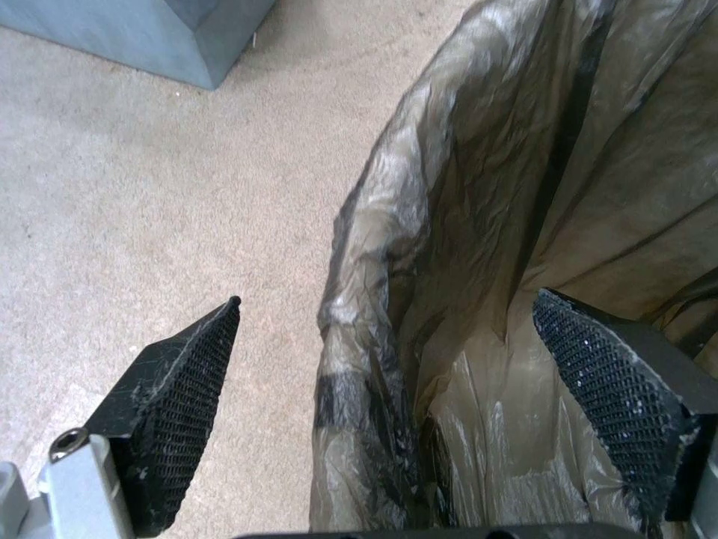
What's the z-distance of point column 368, row 55 from the camera? No need to be exact.
552mm
How far is point column 118, row 43 located from point column 256, row 159? No need to be exact.
298mm
Order point column 66, row 224 and point column 443, row 125 by distance to the camera: which is closest?
point column 443, row 125
depth of point column 69, row 125
No need to be exact.
562mm
I'd like the distance from the camera to point column 256, row 159. No need to be exact.
493mm
Camera distance of point column 118, row 43? No need to be exact.
571mm
Measure point column 368, row 55 to point column 209, row 162, straight line. No need to be exact.
262mm
